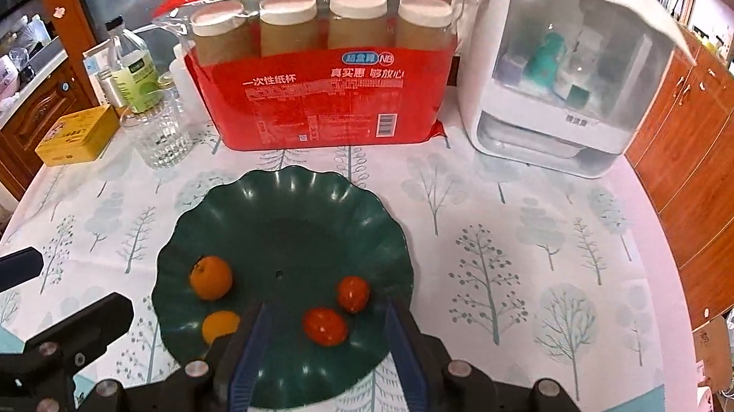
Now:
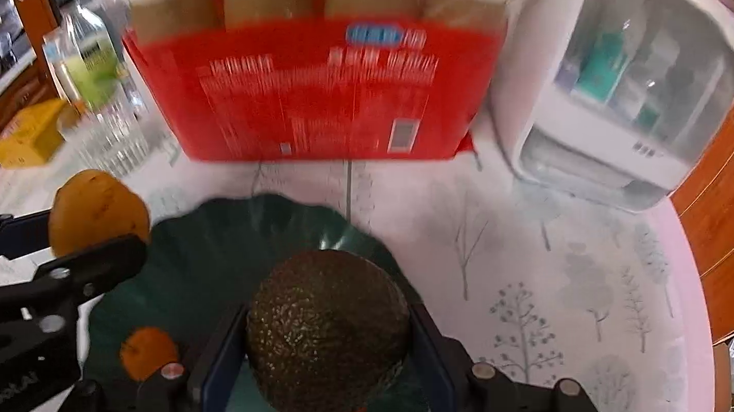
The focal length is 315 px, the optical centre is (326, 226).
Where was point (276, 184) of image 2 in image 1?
[296, 163]
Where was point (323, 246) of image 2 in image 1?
[334, 197]
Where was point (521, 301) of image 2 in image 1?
[480, 237]
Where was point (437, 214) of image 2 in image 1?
[414, 179]
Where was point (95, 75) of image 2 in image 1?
[141, 86]
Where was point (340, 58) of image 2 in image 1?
[339, 74]
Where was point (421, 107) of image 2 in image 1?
[397, 105]
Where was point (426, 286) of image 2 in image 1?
[407, 226]
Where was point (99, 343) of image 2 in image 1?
[166, 279]
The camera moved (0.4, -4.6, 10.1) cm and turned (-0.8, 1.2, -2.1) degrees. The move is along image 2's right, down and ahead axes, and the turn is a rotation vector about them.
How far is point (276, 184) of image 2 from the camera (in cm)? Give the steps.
Same point in image 1: (296, 163)
Lens distortion: small
Without the rotation = (296, 163) rotated by (0.8, -1.2, 2.1) degrees = (292, 157)
Parallax in y = 157 - 184 = -27 px
Pixels from centre = 157 - 226 = -69 px
Depth = (focal length × move down - pixels from centre × move ahead) / parallax = (315 × (-4.6) - (-69) × 10.1) / (-27) = (-1449 - (-696.9)) / (-27) = -752.1 / (-27) = 27.9 cm
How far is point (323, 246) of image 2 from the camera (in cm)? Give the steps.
Same point in image 1: (334, 197)
Lens distortion: small
Without the rotation = (334, 197) rotated by (0.8, -1.2, 2.1) degrees = (329, 193)
Parallax in y = 193 - 246 = -53 px
Pixels from centre = 193 - 226 = -33 px
Depth = (focal length × move down - pixels from centre × move ahead) / parallax = (315 × (-4.6) - (-33) × 10.1) / (-53) = (-1449 - (-333.3)) / (-53) = -1115.7 / (-53) = 21.1 cm
